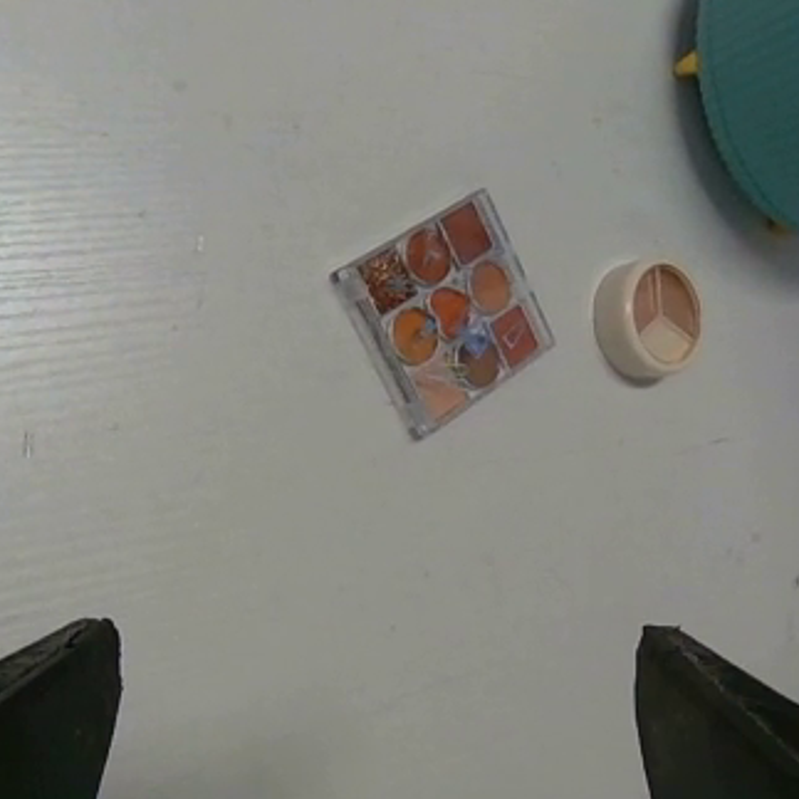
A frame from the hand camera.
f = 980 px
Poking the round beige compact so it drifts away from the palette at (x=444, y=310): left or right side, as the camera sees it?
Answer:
Left
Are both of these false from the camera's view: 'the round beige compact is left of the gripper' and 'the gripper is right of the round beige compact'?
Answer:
Yes
